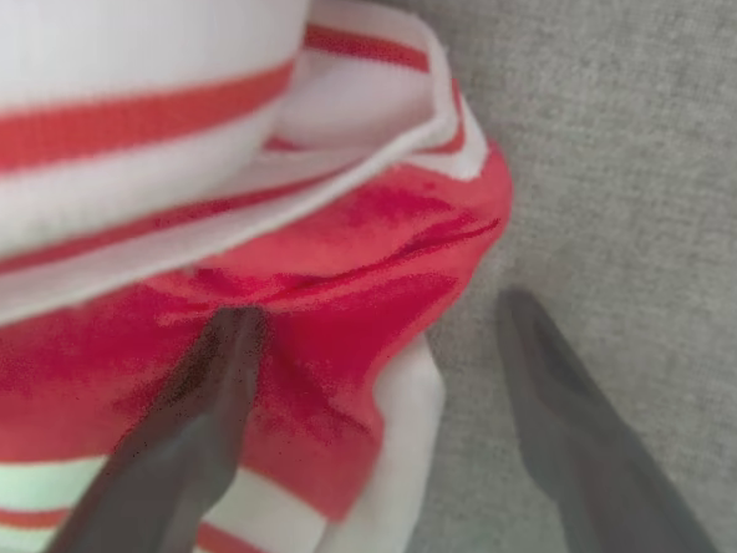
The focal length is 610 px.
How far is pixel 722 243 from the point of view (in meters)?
0.085

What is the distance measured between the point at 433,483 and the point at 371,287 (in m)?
0.037

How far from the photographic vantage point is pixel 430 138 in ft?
0.242

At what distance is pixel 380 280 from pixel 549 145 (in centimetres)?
3.3

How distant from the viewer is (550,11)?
0.087 m

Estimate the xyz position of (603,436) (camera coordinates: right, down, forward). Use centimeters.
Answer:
(2.8, 1.9, 7.2)

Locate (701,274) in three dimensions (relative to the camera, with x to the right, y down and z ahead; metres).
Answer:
(0.049, 0.000, 0.086)

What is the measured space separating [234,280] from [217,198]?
0.017m

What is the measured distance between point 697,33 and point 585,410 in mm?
56

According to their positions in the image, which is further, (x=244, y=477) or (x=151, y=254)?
(x=244, y=477)

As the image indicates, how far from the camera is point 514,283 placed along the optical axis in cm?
9.2

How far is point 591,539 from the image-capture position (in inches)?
2.63

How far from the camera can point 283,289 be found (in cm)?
8.3

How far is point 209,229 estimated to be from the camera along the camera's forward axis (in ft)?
0.221

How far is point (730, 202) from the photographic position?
3.32 inches

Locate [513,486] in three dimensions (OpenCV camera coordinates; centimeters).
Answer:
(2.3, 3.3, 9.5)

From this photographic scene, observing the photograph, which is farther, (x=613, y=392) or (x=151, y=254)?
(x=613, y=392)

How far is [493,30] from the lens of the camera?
8.9cm

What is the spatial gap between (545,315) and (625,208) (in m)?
0.020

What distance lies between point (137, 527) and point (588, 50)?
0.085 meters
